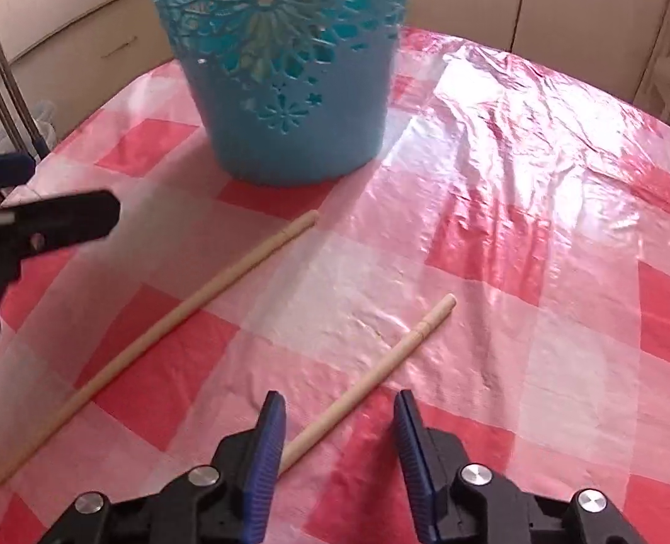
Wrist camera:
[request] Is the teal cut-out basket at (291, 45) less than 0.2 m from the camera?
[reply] yes
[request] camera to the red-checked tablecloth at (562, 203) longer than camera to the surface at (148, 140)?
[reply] no
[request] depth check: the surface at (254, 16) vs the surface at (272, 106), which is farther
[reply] The farther one is the surface at (272, 106).
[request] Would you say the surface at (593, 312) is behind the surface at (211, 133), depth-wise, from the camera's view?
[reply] no
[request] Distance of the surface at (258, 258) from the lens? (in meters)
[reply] Looks like 0.166 m.
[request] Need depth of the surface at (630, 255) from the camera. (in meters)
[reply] Its depth is about 0.161 m.
